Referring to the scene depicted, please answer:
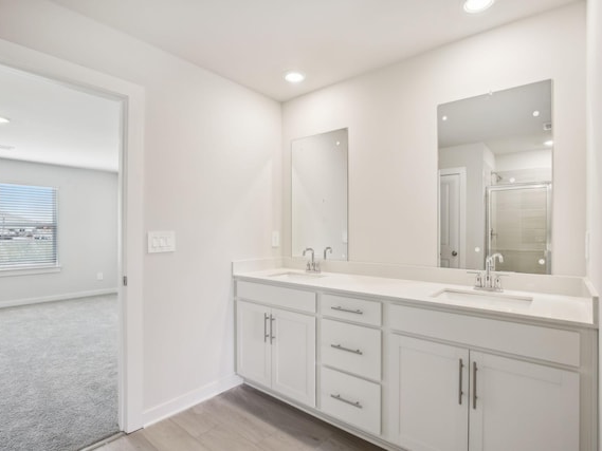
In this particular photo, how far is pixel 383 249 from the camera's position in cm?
237

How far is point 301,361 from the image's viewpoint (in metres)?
2.13

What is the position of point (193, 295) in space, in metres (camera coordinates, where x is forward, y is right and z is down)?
(2.35, -0.77, 0.50)

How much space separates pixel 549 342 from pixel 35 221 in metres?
7.05

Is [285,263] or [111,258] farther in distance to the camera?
[111,258]

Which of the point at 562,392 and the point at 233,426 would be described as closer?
the point at 562,392

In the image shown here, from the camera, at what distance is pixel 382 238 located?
2.37 metres

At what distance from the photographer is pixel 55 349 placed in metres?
3.49

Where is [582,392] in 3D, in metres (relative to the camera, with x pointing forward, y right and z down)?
(1.21, 1.10, 0.65)

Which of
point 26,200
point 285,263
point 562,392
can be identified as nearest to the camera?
point 562,392

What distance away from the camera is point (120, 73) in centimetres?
199

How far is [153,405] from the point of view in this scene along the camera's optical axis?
213 centimetres

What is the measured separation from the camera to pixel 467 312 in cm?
147

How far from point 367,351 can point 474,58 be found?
74.5 inches

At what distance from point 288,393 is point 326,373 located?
15.5 inches

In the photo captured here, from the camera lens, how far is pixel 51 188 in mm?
5789

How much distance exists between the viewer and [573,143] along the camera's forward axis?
1.66 m

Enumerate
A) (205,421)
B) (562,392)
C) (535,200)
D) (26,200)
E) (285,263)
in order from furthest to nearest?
(26,200) > (285,263) > (205,421) > (535,200) > (562,392)

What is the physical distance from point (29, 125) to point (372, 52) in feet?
12.4

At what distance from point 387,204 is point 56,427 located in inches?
102

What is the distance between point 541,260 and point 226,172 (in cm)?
220

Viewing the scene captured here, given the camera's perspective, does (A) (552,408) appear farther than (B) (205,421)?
No

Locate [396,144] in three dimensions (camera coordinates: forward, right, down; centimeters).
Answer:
(230, 69, -59)
